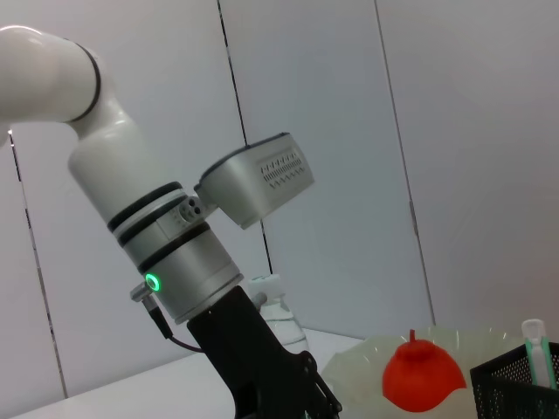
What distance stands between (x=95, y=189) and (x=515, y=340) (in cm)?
45.8

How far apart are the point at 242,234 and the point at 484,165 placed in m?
0.54

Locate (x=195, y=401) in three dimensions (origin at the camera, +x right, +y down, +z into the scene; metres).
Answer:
(-0.122, 0.260, 0.724)

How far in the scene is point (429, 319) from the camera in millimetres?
727

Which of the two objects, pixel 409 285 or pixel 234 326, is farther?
pixel 409 285

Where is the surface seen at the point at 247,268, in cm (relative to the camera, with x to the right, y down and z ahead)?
(-7.4, 11.3, 103.6)

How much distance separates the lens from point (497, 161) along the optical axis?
0.59 meters

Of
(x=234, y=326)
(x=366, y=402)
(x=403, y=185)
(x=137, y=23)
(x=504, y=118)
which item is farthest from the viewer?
(x=137, y=23)

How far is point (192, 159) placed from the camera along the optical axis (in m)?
0.99

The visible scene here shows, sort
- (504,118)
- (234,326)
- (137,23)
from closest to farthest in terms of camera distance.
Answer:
(234,326)
(504,118)
(137,23)

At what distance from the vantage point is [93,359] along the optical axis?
2.935ft

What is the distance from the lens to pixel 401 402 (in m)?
0.53

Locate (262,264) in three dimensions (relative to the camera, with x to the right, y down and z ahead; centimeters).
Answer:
(-4.6, 10.8, 105.3)

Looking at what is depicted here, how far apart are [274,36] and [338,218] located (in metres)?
0.33

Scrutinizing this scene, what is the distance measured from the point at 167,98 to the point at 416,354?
0.65 m

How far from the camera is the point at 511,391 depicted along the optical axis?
333 mm

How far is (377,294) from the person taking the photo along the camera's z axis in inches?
31.76

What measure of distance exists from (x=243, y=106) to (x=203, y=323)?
719mm

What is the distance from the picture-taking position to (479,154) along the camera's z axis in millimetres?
610

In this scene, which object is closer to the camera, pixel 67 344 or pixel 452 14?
pixel 452 14

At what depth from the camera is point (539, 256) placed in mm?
573

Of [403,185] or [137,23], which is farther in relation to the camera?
[137,23]

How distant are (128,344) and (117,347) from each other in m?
0.02
